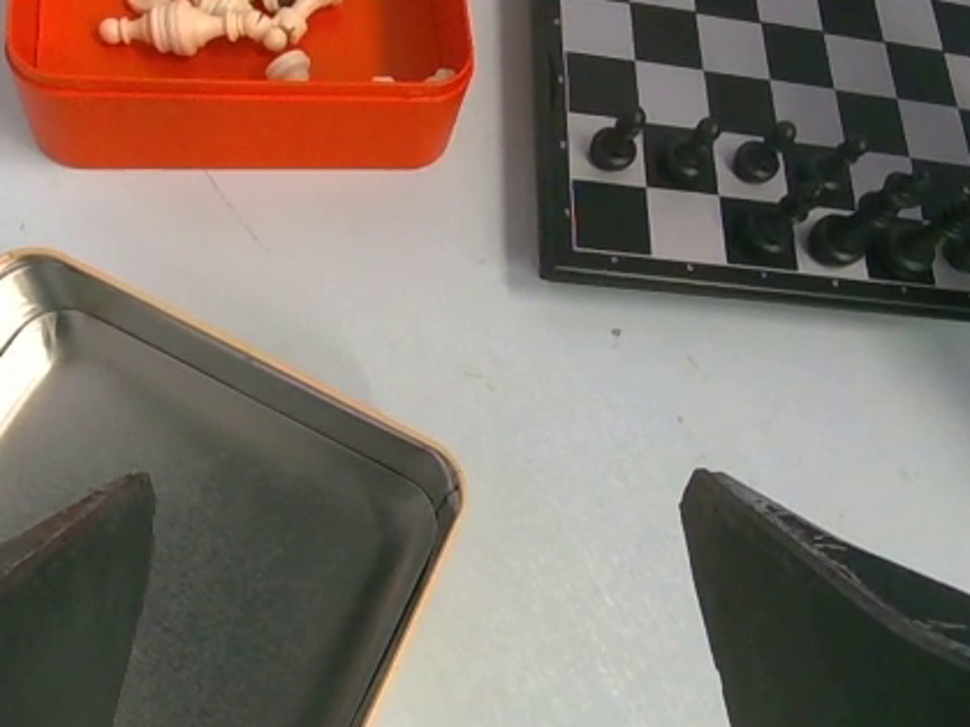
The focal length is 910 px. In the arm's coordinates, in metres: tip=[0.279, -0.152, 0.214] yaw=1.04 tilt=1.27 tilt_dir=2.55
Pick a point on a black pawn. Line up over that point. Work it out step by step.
Black pawn: at (614, 147)
Going straight down, the gripper lands at: (327, 614)
Offset right in the picture ≈ 0.119 m
Offset up in the picture ≈ 0.200 m
Picture right, in the arm's axes = (cos(yaw), sin(yaw)) = (cos(1.04), sin(1.04)) = (0.506, 0.862)
Picture up, in the arm's axes = (-sin(yaw), cos(yaw)) = (-0.862, 0.506)
Move = offset right × picture right + offset up × picture up = 0.119 × (0.506, 0.862) + 0.200 × (-0.862, 0.506) = (-0.112, 0.204) m
Goal = tip + move = (0.279, -0.152) + (-0.112, 0.204) = (0.167, 0.052) m
Length of the move = √((-0.112)² + 0.204²) = 0.233 m
Lined up before the move (within 0.02 m)? 0.233 ≥ 0.02, so no
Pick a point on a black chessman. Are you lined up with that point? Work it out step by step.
Black chessman: at (841, 239)
Going straight down, the gripper lands at: (327, 614)
Offset right in the picture ≈ 0.221 m
Offset up in the picture ≈ 0.160 m
Picture right, in the arm's axes = (cos(yaw), sin(yaw)) = (cos(1.04), sin(1.04)) = (0.506, 0.862)
Picture up, in the arm's axes = (-sin(yaw), cos(yaw)) = (-0.862, 0.506)
Move = offset right × picture right + offset up × picture up = 0.221 × (0.506, 0.862) + 0.160 × (-0.862, 0.506) = (-0.026, 0.271) m
Goal = tip + move = (0.279, -0.152) + (-0.026, 0.271) = (0.253, 0.119) m
Length of the move = √((-0.026)² + 0.271²) = 0.272 m
Lined up (within 0.02 m)? 0.272 ≥ 0.02, so no
